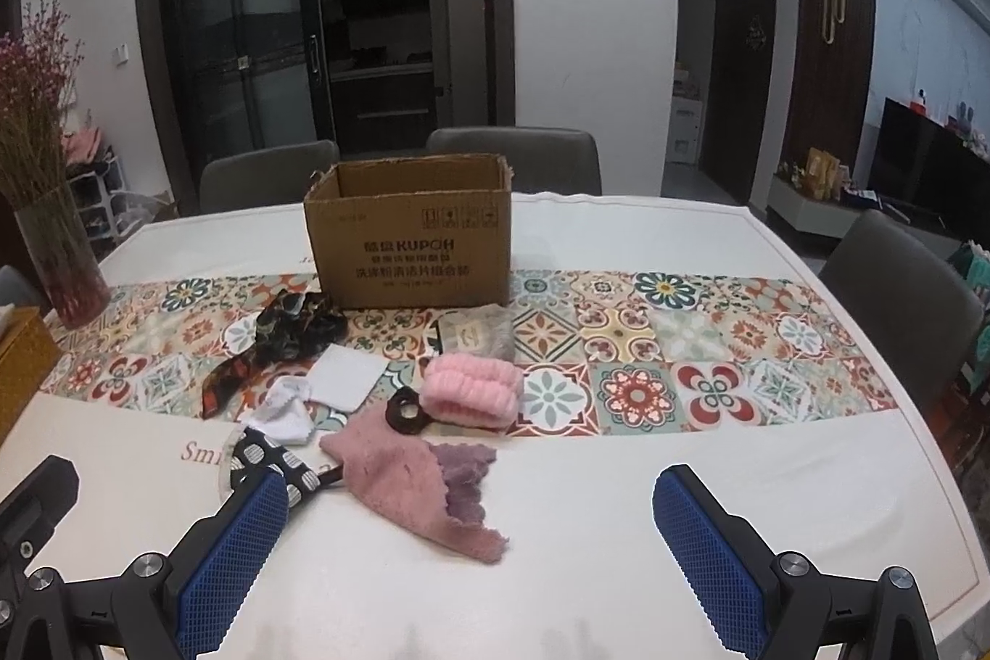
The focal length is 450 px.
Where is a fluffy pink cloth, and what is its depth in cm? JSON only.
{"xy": [465, 390], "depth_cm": 38.5}
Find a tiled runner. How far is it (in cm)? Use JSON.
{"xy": [646, 351], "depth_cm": 47.7}
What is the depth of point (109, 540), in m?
0.290
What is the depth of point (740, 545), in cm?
6.9
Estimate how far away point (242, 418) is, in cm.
41.8
